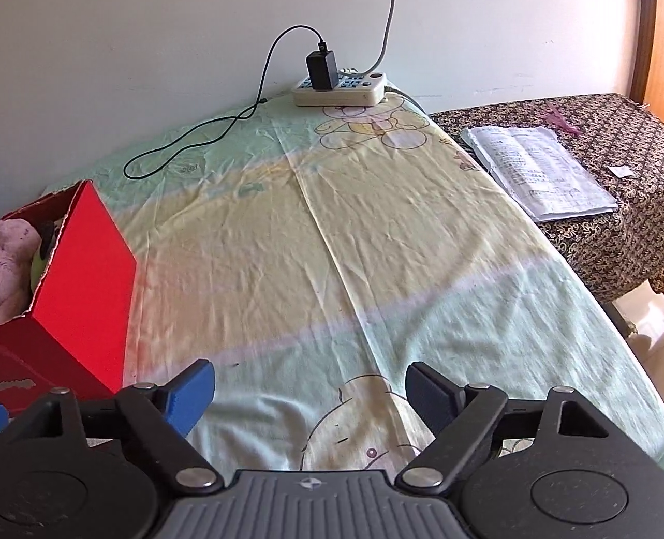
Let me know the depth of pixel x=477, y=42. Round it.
0.73 meters
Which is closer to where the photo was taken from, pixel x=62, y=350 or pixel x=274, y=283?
pixel x=62, y=350
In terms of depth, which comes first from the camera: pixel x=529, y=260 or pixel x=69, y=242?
pixel x=69, y=242
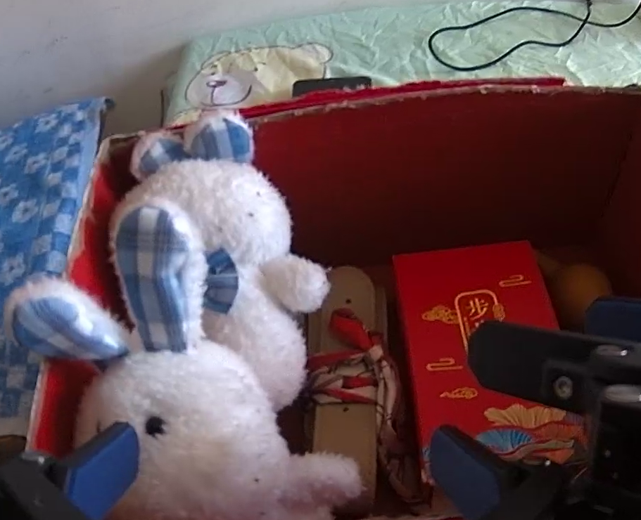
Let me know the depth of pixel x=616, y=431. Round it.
0.07 meters
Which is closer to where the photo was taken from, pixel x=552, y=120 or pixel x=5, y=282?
pixel x=552, y=120
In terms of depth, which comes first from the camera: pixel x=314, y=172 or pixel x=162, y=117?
pixel x=314, y=172
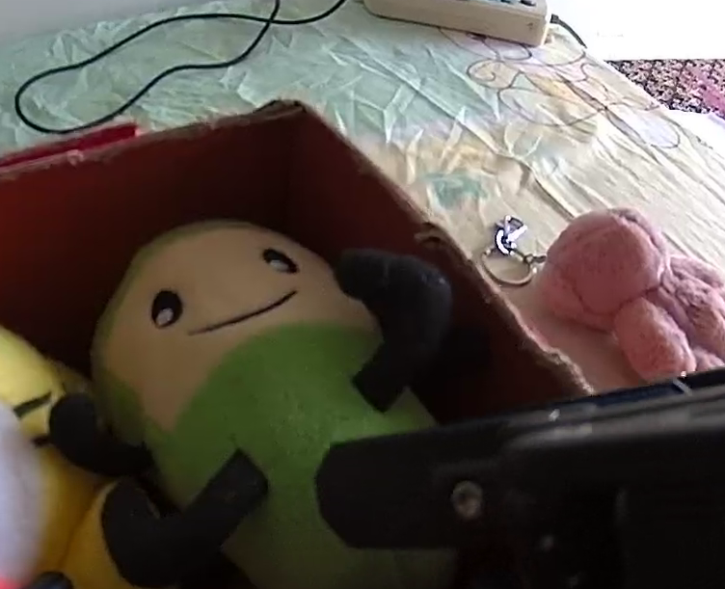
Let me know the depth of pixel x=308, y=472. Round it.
0.14 meters
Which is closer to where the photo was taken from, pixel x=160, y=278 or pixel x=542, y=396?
pixel x=542, y=396
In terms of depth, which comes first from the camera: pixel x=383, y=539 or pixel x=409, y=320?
pixel x=383, y=539
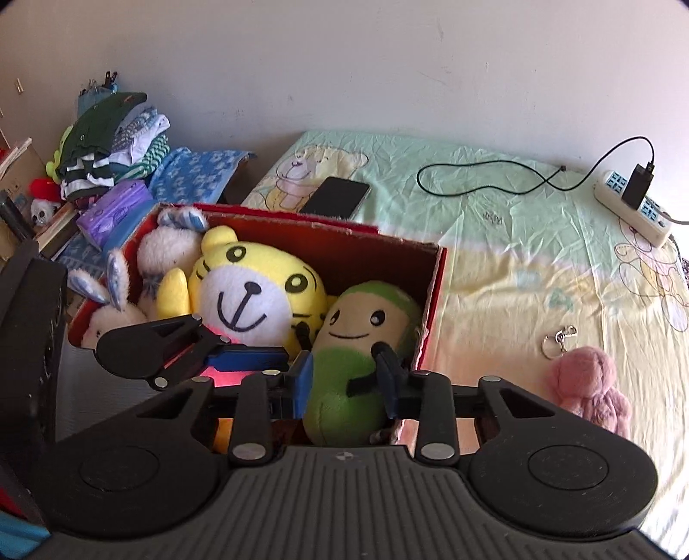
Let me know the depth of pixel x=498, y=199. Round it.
0.43 meters
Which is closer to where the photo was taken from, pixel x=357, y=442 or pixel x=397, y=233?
pixel x=357, y=442
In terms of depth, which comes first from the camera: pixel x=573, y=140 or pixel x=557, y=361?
pixel x=557, y=361
